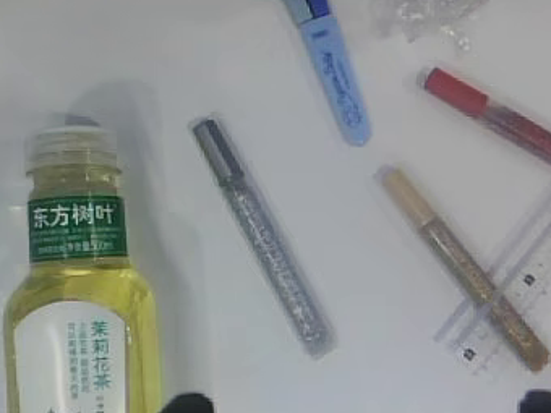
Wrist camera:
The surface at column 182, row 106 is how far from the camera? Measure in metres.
Somewhere near 0.410 m.
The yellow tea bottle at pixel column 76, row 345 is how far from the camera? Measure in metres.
Somewhere near 0.337 m.
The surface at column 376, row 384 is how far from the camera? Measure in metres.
Somewhere near 0.403 m.
